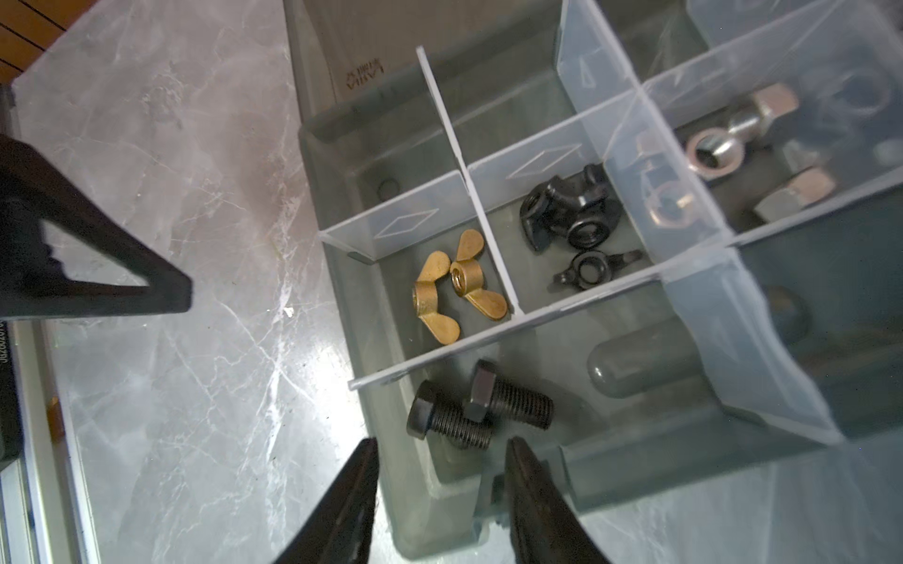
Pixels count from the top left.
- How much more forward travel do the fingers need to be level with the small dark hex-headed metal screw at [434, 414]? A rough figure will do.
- 47 mm
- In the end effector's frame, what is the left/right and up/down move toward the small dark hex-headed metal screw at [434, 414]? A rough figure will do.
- 2 mm left / 39 mm down
